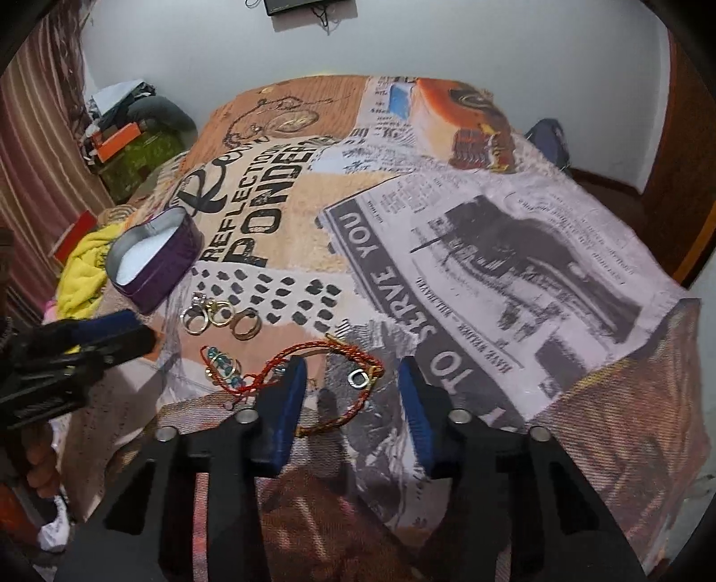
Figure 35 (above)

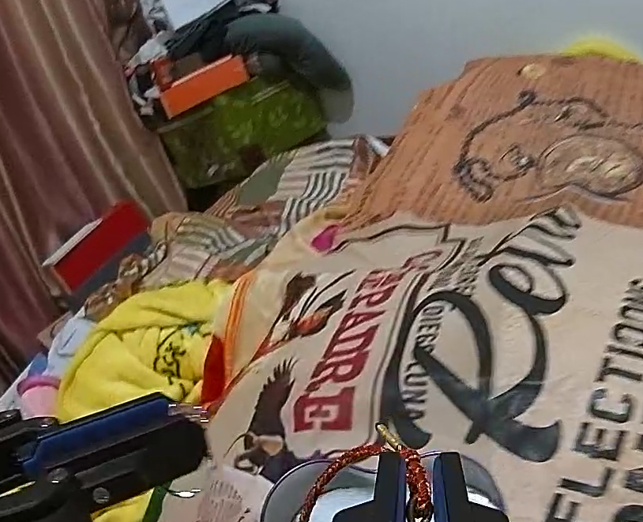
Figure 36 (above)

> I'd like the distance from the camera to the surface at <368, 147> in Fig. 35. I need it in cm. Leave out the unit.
31.1
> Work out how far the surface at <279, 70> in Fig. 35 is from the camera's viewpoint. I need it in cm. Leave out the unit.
104.9
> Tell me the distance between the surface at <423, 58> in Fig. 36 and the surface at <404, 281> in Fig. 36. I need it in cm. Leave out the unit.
136.0
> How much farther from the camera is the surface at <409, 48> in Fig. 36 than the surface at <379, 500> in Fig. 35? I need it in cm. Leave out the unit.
138.7
